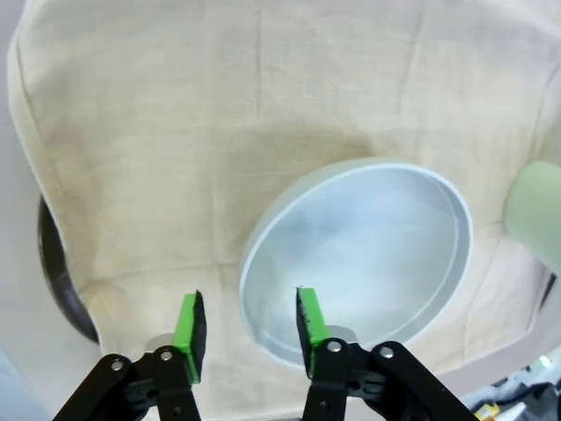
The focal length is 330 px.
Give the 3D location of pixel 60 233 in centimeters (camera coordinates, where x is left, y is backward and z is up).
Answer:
(10.4, -13.4, -1.1)

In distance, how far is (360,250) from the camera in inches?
6.79

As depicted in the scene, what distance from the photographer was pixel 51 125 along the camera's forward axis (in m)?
0.119

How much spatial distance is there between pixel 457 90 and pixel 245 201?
5.27 inches

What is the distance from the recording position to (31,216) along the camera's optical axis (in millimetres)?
153

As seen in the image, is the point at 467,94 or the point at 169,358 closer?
the point at 169,358

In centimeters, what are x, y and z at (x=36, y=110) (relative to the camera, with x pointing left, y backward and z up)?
(10.5, -11.3, 4.4)

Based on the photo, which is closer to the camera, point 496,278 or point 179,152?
point 179,152

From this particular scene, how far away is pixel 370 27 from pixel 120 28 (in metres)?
0.116

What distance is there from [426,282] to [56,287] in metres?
0.194

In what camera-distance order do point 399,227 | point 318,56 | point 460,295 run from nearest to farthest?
point 318,56 → point 399,227 → point 460,295

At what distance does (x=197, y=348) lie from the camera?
11.4cm

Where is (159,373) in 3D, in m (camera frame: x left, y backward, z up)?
(0.037, -0.090, -0.050)

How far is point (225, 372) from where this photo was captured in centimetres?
21.9

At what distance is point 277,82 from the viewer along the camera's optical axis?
0.484 feet

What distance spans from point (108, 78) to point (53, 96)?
2.7 cm

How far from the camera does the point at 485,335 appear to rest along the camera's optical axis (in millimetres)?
267

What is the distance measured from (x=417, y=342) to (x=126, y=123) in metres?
0.264

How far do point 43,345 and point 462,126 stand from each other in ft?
1.072

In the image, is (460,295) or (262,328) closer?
(262,328)

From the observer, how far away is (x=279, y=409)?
0.237 m

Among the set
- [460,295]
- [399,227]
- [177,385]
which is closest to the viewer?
[177,385]

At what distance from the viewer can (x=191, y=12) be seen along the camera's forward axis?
126 mm
